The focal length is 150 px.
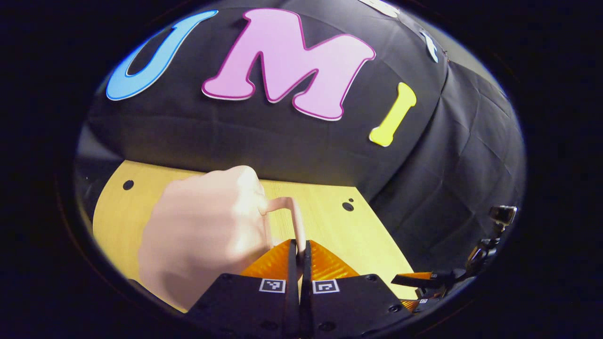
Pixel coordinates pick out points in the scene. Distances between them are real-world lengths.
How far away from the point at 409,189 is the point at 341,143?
0.60 metres

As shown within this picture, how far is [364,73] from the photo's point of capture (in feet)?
1.03

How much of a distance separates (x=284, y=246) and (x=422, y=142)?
907mm

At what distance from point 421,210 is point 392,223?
22.1 cm

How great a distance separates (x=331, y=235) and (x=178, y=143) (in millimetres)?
575

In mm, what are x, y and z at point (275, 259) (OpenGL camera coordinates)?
(-21, -71, -92)

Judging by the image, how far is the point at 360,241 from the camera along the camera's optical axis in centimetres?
47.1

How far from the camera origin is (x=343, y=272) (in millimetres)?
73

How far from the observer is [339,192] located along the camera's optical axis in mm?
711

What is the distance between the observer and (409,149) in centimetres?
66.0

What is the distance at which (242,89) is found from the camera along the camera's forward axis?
26.3 cm

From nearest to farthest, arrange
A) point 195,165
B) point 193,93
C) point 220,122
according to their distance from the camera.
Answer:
point 193,93
point 220,122
point 195,165

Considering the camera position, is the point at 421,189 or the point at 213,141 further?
the point at 421,189

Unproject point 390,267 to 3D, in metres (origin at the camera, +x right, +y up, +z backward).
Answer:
(0.309, -0.386, -0.373)

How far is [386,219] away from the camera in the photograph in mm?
855

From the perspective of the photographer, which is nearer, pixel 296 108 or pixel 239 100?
pixel 239 100

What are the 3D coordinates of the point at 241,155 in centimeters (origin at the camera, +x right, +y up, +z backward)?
(-18.9, 5.8, -42.9)

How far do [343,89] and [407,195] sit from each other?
774 millimetres

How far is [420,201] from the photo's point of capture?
2.256 feet

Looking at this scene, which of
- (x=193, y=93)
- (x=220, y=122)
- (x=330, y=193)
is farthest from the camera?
(x=330, y=193)

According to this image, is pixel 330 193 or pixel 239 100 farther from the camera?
pixel 330 193

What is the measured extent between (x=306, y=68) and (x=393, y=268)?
73.8 centimetres

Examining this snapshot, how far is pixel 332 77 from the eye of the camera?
0.30m
